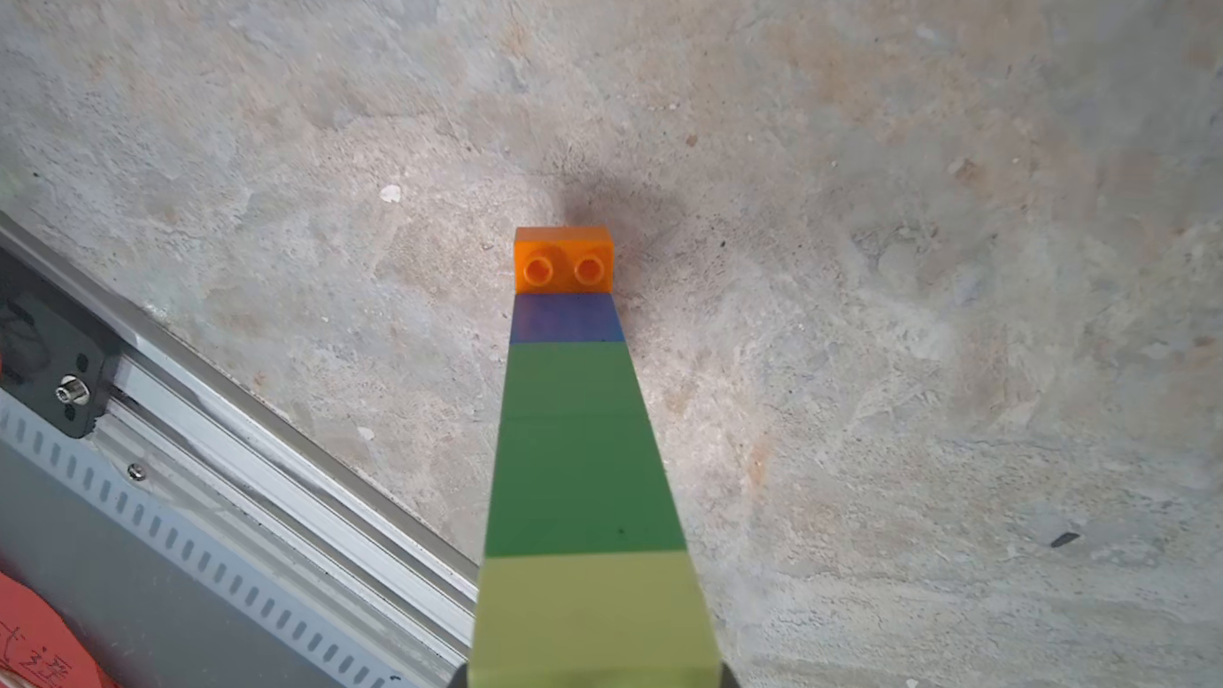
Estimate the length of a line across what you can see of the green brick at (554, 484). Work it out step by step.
Physical size ≈ 3.0 cm
Edges: (493, 487), (666, 480)
Apparent size = √((666 - 493)² + (487 - 480)²) = 173 px
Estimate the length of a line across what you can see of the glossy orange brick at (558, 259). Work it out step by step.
Physical size ≈ 3.0 cm
Edges: (514, 260), (611, 259)
Apparent size = √((611 - 514)² + (260 - 259)²) = 97 px
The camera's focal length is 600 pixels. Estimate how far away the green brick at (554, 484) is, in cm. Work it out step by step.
Depth = focal length · physical size / apparent size = 600 · 3.0 / 173 = 10.4 cm
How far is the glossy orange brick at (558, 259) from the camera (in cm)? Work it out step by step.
Depth = focal length · physical size / apparent size = 600 · 3.0 / 97 = 18.6 cm
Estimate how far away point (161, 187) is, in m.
0.259
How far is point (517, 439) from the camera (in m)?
0.115
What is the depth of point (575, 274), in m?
0.186
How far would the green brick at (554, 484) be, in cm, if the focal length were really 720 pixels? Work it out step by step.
Depth = focal length · physical size / apparent size = 720 · 3.0 / 173 = 12.5 cm
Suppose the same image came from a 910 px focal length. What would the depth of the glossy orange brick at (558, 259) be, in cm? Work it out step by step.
Depth = focal length · physical size / apparent size = 910 · 3.0 / 97 = 28.1 cm
